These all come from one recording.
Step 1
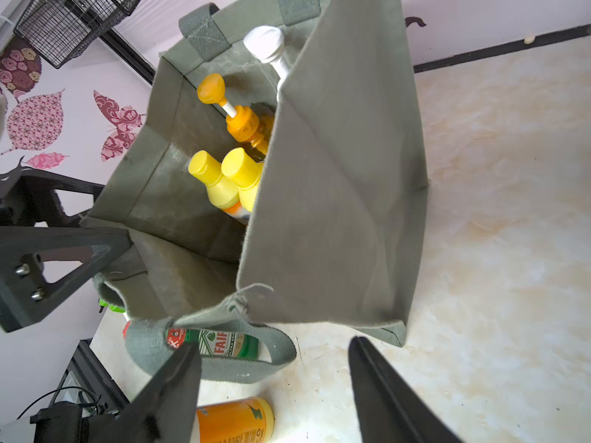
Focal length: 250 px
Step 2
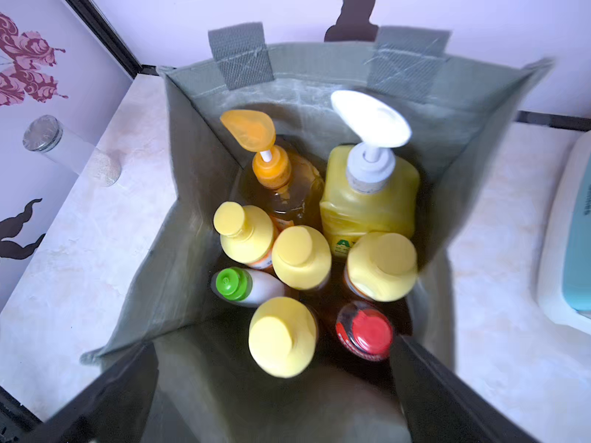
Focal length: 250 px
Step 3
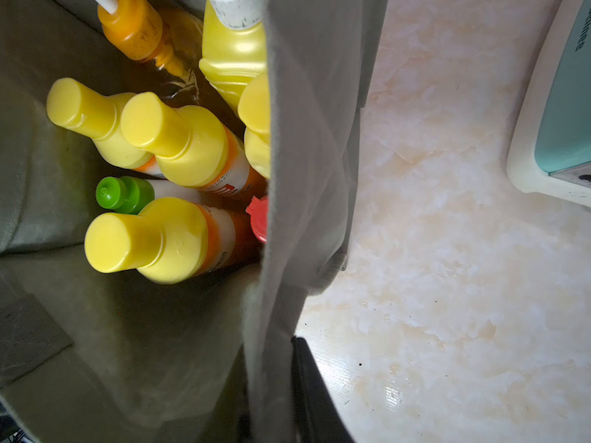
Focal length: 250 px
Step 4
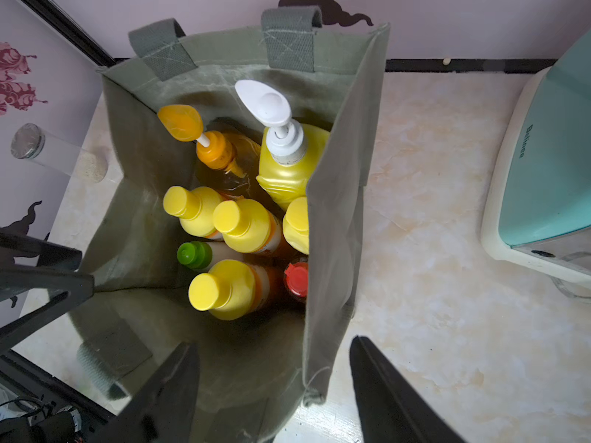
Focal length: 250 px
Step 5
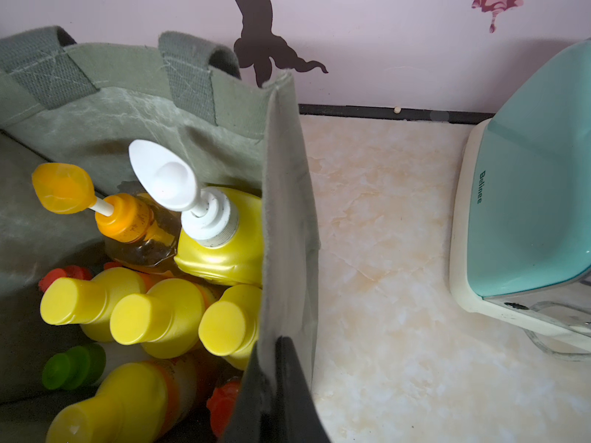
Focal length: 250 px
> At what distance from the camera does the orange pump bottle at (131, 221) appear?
18.8 cm
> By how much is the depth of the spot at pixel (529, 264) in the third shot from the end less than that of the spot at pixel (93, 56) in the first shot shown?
28.6 cm
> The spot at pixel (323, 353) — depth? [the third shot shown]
34.1 cm
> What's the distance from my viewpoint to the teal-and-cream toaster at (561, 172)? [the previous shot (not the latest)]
27.6 cm
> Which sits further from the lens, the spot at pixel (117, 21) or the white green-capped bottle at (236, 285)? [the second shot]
the spot at pixel (117, 21)
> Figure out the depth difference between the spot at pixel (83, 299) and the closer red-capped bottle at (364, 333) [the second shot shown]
25.5 cm
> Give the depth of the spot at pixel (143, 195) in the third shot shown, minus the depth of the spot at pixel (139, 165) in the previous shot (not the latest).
-5.1 cm
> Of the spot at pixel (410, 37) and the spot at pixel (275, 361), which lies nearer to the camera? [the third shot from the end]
the spot at pixel (275, 361)
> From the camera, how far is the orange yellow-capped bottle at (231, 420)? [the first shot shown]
28.6 cm
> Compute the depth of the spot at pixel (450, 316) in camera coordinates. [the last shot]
35.4 cm
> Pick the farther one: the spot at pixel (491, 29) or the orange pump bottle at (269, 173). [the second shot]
the spot at pixel (491, 29)
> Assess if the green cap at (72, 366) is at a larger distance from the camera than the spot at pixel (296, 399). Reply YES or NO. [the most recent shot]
YES
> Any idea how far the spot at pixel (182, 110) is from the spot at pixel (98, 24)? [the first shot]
58.8 cm
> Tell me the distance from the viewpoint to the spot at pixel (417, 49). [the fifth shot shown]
39.5 cm
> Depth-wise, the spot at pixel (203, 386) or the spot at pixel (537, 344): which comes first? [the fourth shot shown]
the spot at pixel (203, 386)
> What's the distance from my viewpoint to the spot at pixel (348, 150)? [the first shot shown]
16.9 cm
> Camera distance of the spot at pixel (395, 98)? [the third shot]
33.6 cm
